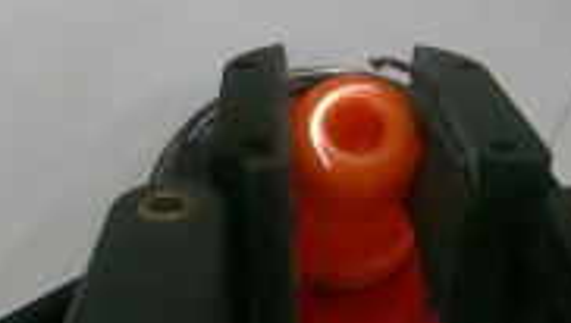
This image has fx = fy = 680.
| farther object (the point at (393,139) | the point at (17,286)) | the point at (17,286) |
| farther item, the point at (525,4) vs the point at (101,167) | the point at (525,4) |
| the point at (541,73) observed depth | 15.4 centimetres |
| dist the point at (497,214) to the point at (17,286) | 8.7 centimetres |
| closer one (the point at (387,258), the point at (497,214)) | the point at (497,214) |
